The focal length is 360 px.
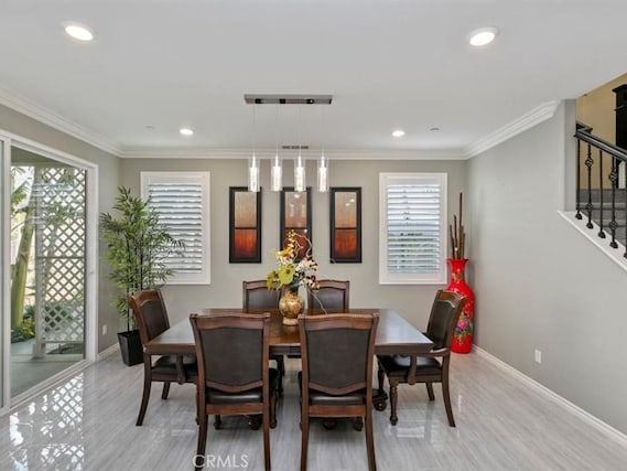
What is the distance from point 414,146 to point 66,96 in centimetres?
379

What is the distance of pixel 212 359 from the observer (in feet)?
7.32

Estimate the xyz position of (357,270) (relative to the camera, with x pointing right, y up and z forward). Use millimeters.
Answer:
(607, -485, 5009)

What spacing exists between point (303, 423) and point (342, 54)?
7.60ft

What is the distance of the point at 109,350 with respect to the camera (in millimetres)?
4543

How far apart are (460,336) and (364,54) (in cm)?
361

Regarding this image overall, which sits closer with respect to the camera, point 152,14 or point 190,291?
point 152,14

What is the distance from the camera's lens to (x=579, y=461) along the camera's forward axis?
2350mm

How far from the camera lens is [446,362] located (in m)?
2.76

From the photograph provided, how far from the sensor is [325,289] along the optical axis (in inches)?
147

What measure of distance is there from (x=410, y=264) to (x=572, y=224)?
2182mm

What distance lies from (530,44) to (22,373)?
4.80 metres

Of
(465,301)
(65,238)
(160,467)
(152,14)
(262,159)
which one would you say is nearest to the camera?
(152,14)

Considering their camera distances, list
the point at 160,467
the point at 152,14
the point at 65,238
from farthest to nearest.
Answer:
the point at 65,238
the point at 160,467
the point at 152,14

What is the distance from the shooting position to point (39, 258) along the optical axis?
141 inches

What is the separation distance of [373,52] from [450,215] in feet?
10.6

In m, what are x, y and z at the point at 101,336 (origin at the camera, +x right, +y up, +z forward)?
(-2.57, -1.23, 4.39)

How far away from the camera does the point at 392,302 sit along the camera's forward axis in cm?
502

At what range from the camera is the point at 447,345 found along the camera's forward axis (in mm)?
2760

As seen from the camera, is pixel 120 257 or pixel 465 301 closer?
pixel 465 301

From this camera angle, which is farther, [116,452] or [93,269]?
[93,269]

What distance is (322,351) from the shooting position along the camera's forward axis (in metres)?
2.18

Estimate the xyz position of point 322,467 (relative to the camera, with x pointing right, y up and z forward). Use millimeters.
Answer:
(55, -1456, 2286)
